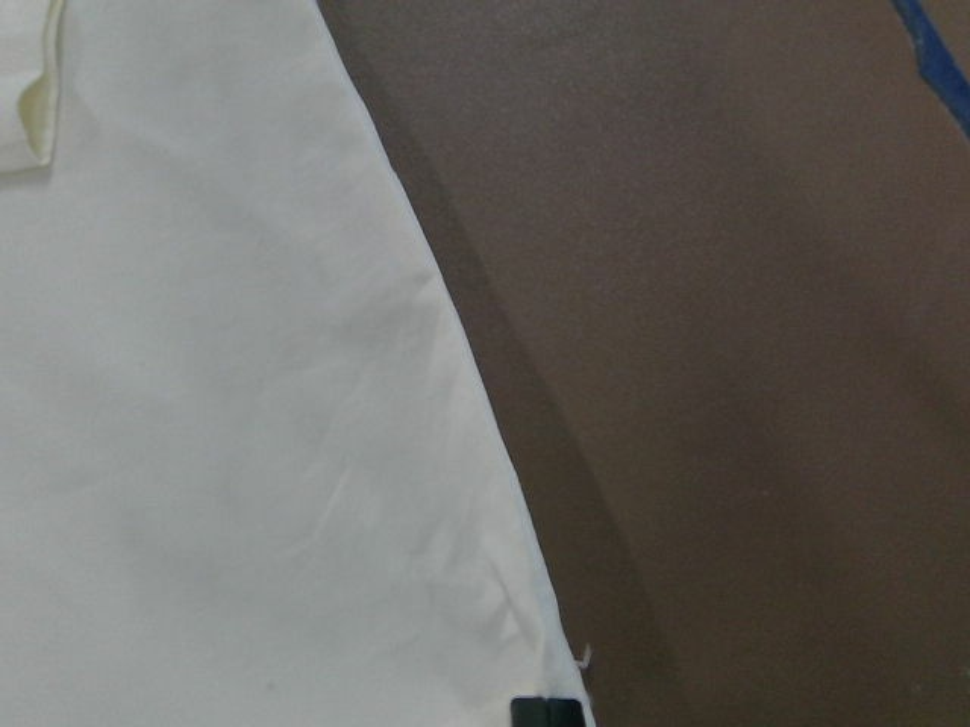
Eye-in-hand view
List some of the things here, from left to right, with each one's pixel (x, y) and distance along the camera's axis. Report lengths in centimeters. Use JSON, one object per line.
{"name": "white cloth", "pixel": [29, 87], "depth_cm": 22.0}
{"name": "white cloth", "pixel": [255, 468], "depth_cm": 18.8}

